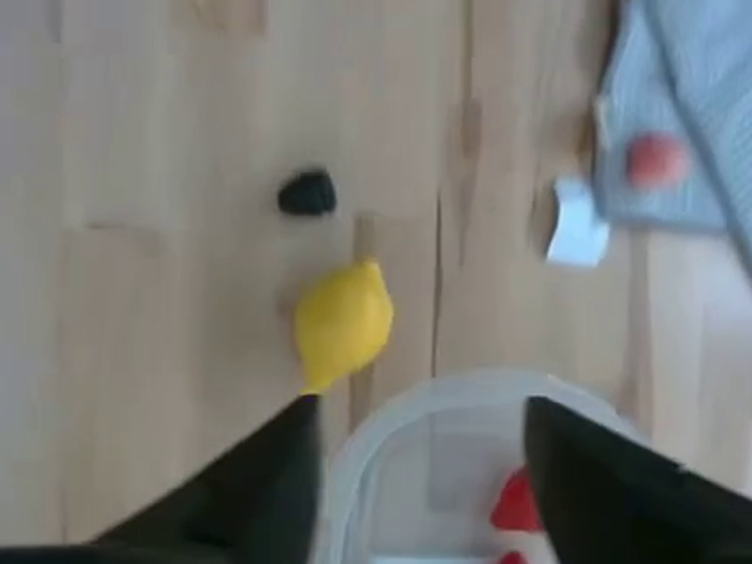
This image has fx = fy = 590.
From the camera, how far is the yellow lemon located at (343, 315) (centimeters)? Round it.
25 centimeters
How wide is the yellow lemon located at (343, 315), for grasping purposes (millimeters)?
46 millimeters
